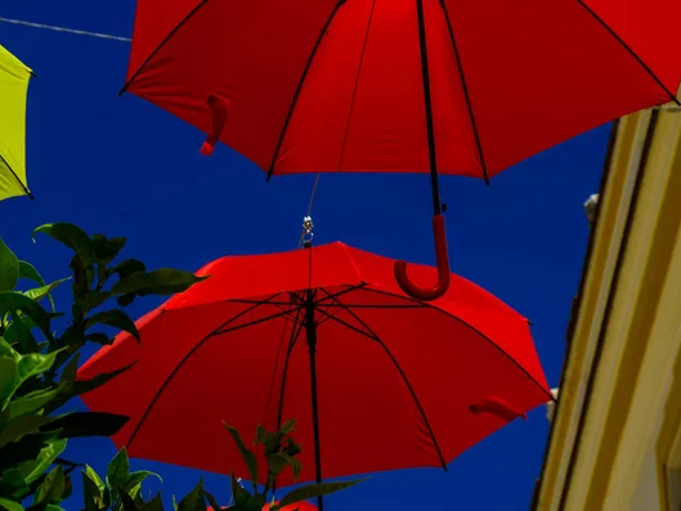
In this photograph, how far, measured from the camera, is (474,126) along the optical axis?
12.8 ft

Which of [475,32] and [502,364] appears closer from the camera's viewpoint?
[475,32]

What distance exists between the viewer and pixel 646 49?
11.0 feet

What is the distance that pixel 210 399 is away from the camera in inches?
198

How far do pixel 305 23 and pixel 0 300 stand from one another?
239 cm

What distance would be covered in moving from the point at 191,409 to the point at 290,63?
73.2 inches

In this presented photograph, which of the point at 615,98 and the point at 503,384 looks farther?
the point at 503,384

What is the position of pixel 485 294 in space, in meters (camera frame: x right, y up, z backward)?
(0.68, -0.18, -4.96)

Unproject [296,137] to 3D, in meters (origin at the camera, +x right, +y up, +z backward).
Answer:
(-0.17, 0.45, -4.06)

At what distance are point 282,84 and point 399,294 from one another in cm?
112

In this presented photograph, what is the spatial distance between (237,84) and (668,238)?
3129 millimetres

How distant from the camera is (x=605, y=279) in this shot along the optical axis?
21.6 ft

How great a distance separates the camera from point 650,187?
236 inches

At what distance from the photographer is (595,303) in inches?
266

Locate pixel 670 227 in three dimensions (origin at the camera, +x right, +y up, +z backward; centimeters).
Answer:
(183, 16, -590)

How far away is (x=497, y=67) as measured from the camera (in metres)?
3.70

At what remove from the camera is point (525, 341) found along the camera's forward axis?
5.01m

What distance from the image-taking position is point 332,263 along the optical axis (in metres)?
4.38

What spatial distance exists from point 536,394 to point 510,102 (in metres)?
1.61

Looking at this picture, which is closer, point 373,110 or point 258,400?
point 373,110

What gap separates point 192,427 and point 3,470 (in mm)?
3573

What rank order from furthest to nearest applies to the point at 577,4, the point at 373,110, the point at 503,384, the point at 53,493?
the point at 503,384 > the point at 373,110 > the point at 577,4 > the point at 53,493

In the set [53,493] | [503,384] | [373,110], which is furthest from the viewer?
[503,384]
